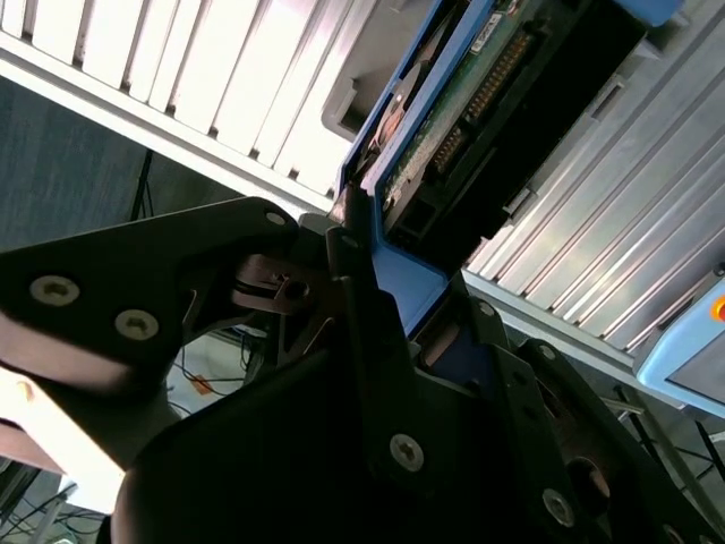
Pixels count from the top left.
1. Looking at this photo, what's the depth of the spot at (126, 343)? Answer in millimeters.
66 mm.
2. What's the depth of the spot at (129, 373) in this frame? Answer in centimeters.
6.5 cm.
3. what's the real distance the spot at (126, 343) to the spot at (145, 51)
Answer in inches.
15.1 in.
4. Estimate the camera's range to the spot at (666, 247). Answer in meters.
0.460 m.
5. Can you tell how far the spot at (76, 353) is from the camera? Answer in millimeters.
63 mm.
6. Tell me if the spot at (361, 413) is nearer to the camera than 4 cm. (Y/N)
N.
